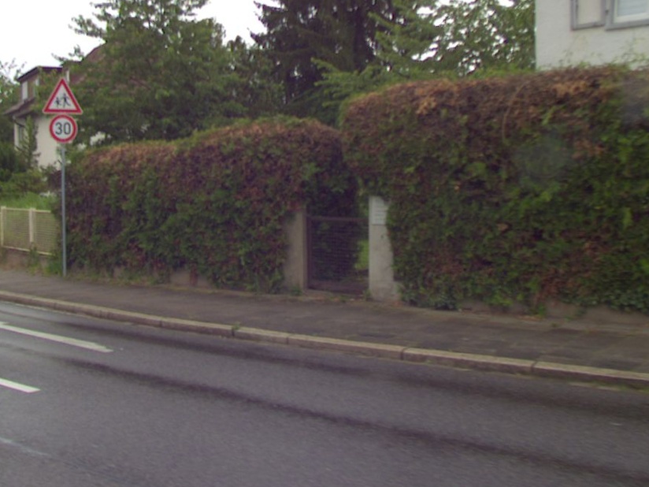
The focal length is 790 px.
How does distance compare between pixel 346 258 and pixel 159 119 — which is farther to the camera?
pixel 159 119

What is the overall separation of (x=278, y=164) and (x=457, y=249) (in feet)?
10.1

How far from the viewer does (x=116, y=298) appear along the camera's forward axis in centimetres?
1292

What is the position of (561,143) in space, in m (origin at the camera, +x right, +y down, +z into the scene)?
(2.57, -1.08, 9.12)

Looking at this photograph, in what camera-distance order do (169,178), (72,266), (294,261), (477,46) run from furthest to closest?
(477,46) → (72,266) → (169,178) → (294,261)

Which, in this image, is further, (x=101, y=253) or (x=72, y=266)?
(x=72, y=266)

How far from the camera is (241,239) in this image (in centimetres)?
1263

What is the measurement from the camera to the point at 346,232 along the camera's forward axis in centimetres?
1280

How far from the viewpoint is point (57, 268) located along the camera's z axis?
16.2 meters

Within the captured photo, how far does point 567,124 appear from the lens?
905 cm

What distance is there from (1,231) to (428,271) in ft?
44.3

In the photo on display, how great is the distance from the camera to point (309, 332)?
9.36m

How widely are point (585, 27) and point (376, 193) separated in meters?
6.83

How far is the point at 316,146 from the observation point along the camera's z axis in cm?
1189

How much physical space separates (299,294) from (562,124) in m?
4.71

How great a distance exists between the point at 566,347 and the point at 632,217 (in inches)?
60.4

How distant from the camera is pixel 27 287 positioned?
15.2 m

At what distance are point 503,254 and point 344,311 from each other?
215cm

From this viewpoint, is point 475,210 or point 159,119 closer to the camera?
point 475,210

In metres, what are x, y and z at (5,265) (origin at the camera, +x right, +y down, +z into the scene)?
(-8.28, 0.57, 19.54)

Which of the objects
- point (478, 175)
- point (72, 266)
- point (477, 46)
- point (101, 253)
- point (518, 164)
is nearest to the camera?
point (518, 164)

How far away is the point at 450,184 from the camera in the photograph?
10.1m

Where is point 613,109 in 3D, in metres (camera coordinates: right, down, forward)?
(2.99, -1.37, 8.77)
